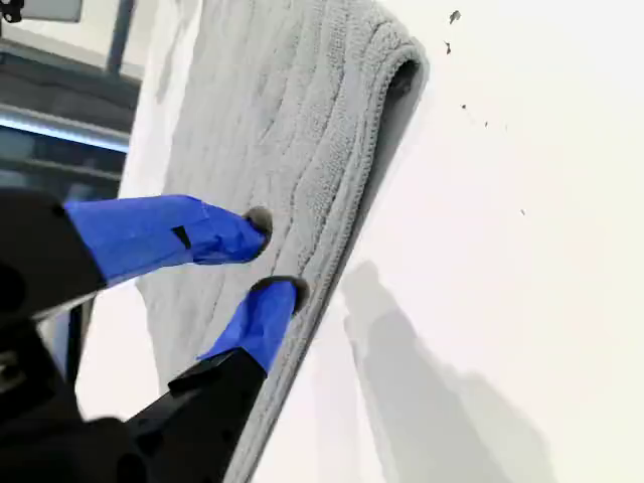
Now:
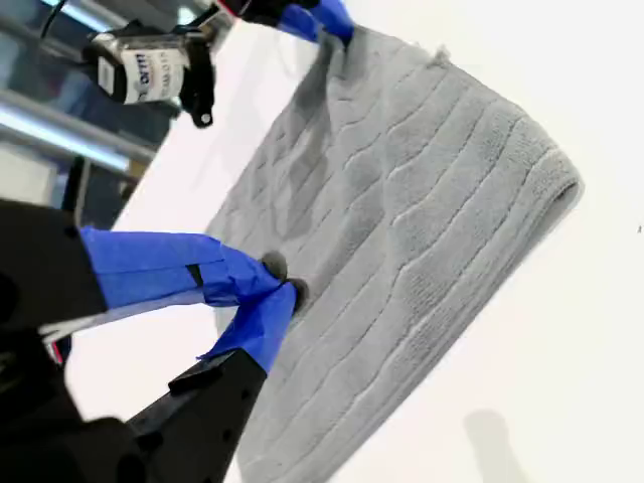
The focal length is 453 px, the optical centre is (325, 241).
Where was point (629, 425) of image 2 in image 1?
[495, 276]
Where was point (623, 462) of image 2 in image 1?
[503, 328]
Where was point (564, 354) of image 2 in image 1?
[415, 230]
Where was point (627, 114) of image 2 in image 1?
out of view
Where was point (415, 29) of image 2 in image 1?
out of view
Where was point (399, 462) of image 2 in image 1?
[307, 444]
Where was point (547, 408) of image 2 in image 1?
[415, 301]
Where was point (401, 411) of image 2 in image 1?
[299, 380]
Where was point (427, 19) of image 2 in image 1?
out of view
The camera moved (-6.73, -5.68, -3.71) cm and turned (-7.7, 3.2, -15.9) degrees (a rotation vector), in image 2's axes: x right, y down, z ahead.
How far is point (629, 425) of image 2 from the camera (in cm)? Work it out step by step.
Same point in image 1: (495, 276)
Lens distortion: small
Without the rotation = (495, 276) rotated by (7.7, -3.2, 15.9) degrees = (458, 256)
Disparity in x = 458 - 629 = -171 px
Pixels from centre = 458 - 325 = 133 px
Depth = (focal length * move right - pixels from centre * move ahead) / disparity = (453 * (-6.73) - 133 * (-3.71)) / (-171) = (-3048.69 - (-493.43)) / (-171) = -2555.26 / (-171) = 14.9 cm
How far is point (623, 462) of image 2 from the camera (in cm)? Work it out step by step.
Same point in image 1: (503, 328)
Lens distortion: small
Without the rotation = (503, 328) rotated by (7.7, -3.2, 15.9) degrees = (450, 306)
Disparity in x = 450 - 623 = -173 px
Pixels from centre = 450 - 325 = 125 px
Depth = (focal length * move right - pixels from centre * move ahead) / disparity = (453 * (-6.73) - 125 * (-3.71)) / (-173) = (-3048.69 - (-463.75)) / (-173) = -2584.94 / (-173) = 14.9 cm
